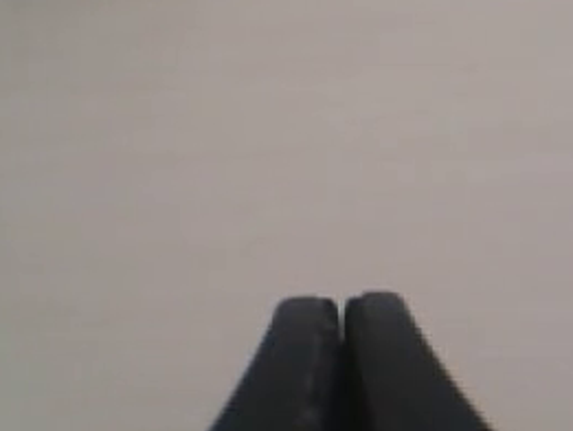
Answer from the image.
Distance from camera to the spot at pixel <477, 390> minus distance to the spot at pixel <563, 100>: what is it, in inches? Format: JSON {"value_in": -5.8}
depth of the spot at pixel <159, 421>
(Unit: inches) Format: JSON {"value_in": 15.5}
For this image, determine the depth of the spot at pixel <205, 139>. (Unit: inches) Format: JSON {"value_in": 21.3}
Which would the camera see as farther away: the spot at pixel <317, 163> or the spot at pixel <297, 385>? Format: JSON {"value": "spot at pixel <317, 163>"}
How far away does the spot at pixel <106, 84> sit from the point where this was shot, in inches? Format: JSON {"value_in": 23.5}
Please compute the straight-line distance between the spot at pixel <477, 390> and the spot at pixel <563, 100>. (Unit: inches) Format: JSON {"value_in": 8.0}
